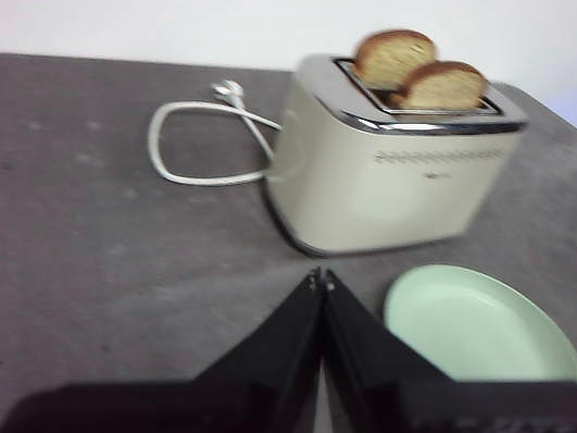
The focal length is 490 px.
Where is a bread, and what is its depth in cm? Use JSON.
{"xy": [440, 87], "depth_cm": 46.8}
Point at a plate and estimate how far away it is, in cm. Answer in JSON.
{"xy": [476, 329], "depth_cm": 50.8}
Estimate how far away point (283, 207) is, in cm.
53.9
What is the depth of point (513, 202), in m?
0.75
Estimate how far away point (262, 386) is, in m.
0.07
